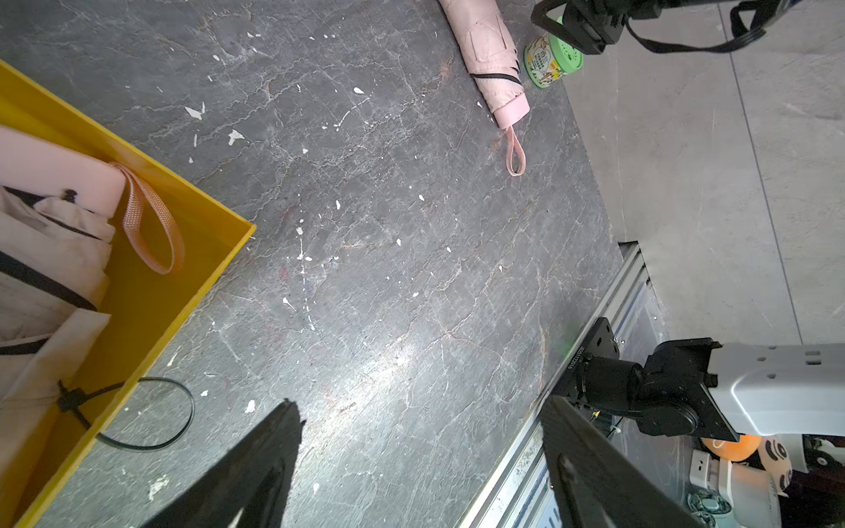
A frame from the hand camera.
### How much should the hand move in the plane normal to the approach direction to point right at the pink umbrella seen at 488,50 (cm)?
right: 7 centimetres and up: 13 centimetres

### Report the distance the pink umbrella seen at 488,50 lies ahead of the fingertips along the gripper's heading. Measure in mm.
321 millimetres

